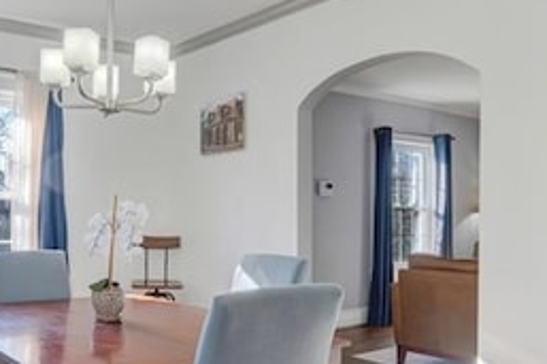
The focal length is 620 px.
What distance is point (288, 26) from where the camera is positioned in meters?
4.23

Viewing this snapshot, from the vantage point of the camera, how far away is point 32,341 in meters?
2.03

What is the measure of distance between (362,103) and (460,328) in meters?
3.11

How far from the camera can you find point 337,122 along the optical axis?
21.6ft

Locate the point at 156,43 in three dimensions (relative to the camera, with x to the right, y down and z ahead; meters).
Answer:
(-0.49, -0.56, 2.54)

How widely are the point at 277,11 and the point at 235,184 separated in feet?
4.05

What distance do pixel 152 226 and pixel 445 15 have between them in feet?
9.42

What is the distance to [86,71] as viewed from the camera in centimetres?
241

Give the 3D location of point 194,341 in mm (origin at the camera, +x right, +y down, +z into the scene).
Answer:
(-280, 559, 2120)

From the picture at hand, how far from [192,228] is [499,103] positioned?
261cm

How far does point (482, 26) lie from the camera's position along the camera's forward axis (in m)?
3.18

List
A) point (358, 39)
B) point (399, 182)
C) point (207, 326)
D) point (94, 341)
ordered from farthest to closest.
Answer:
point (399, 182) → point (358, 39) → point (94, 341) → point (207, 326)

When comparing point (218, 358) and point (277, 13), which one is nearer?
point (218, 358)

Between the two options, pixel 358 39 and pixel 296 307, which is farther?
pixel 358 39

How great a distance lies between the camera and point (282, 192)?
4.24 metres

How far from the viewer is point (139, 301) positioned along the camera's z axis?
3.09m

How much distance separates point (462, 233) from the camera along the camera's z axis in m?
7.76

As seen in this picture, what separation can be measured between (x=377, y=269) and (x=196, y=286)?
98.2 inches

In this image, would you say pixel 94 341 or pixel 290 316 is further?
pixel 94 341

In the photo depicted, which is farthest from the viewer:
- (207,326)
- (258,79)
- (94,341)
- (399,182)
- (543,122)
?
(399,182)

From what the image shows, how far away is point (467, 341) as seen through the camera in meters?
4.38

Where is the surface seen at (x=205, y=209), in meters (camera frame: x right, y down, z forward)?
(-0.55, 0.22, 4.84)

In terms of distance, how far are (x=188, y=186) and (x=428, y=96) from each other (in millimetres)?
3411
